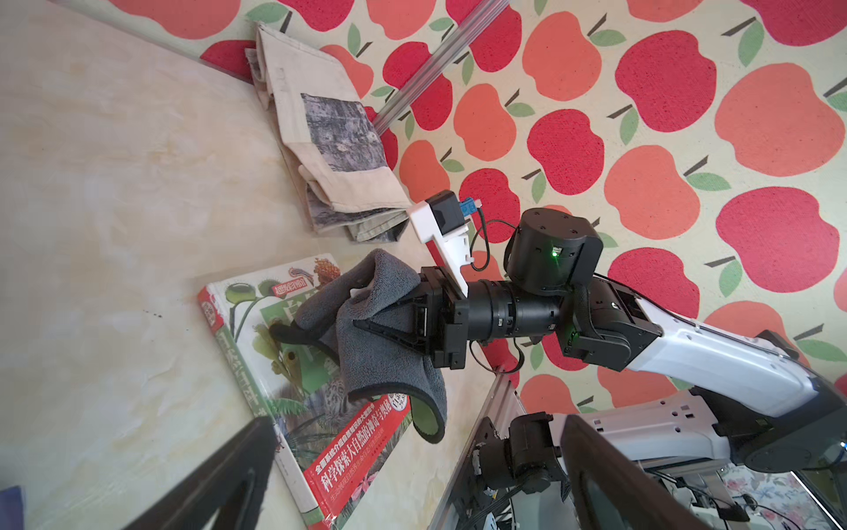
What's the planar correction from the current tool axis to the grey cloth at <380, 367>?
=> 31 millimetres left, 97 millimetres down
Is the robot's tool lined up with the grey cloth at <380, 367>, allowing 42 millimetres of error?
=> no
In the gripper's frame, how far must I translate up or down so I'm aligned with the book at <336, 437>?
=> 209 millimetres down
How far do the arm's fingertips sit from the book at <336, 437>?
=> 264 millimetres
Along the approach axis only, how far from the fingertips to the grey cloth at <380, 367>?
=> 120 millimetres
